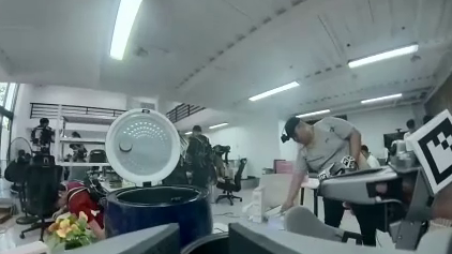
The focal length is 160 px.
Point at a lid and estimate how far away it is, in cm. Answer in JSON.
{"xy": [142, 142], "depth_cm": 55.3}
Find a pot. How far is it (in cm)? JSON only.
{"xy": [137, 208], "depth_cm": 31.3}
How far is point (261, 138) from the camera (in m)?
5.289
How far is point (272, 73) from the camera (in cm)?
322.3
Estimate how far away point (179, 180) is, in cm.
268.9
